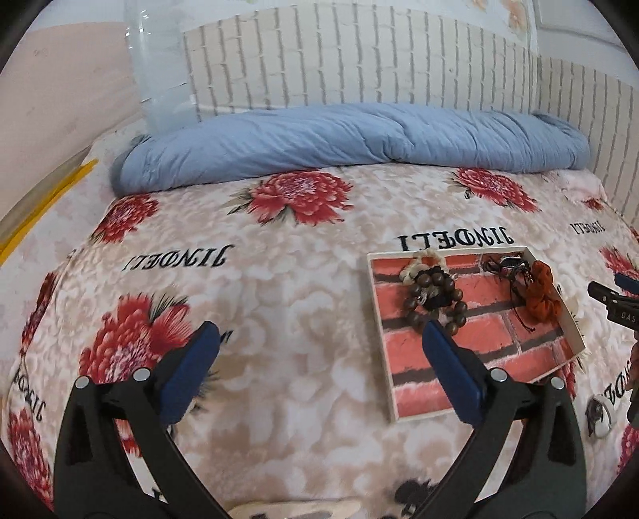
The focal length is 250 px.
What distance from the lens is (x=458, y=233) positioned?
16.90 inches

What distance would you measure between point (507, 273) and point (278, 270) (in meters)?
0.389

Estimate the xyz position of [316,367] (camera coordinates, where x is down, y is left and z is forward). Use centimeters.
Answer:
(13.1, 0.3, 26.7)

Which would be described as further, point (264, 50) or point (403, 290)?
point (264, 50)

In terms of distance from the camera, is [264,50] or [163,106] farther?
[163,106]

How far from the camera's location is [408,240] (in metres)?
0.430

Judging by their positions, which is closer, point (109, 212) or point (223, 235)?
point (223, 235)

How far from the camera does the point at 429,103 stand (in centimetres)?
91.1

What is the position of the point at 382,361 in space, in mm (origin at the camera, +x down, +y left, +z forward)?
(120, -71, 251)

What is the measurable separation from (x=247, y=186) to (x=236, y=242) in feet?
0.806

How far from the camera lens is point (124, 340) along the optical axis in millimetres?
286

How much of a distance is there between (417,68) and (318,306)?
1101mm

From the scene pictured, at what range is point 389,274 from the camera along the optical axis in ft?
1.204

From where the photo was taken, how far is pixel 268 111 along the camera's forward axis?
2.735ft

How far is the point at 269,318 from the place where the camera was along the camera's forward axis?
323 millimetres

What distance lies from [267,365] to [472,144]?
0.826 metres

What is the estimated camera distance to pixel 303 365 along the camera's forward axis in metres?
0.270

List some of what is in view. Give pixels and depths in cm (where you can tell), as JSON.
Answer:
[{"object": "shallow white tray", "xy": [380, 331], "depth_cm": 26.5}, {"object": "cream shell bracelet", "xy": [419, 264]}, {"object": "rolled blue duvet", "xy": [359, 140], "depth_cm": 63.7}, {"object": "wooden bead bracelet", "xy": [459, 310]}, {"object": "orange scrunchie", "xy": [538, 299]}]
